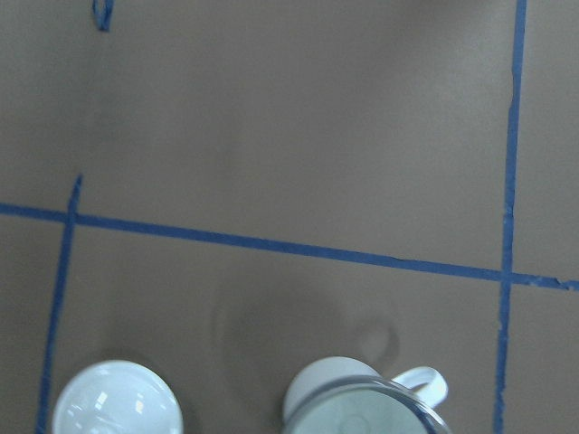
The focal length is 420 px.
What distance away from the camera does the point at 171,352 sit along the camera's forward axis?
0.356m

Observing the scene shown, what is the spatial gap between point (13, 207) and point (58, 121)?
0.278 ft

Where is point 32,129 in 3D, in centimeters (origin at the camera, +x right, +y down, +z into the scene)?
(-22.8, -7.9, 37.2)

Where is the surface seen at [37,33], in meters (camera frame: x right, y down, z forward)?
(-0.230, -0.169, 0.380)

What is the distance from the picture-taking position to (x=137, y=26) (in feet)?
1.254

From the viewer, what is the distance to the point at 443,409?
1.160 feet

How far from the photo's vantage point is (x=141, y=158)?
1.214 ft

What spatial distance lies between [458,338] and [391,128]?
191mm

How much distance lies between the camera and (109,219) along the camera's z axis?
1.196ft

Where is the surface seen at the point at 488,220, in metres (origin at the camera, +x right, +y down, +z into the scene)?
(0.173, 0.001, 0.367)

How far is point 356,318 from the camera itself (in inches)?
14.15

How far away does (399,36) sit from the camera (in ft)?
1.250

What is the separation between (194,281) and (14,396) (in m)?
0.180

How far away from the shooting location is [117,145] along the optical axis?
0.371 m

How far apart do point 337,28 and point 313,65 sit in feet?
0.137

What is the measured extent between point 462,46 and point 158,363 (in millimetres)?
387

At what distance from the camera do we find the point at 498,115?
1.229 ft

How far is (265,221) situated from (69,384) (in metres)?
0.215
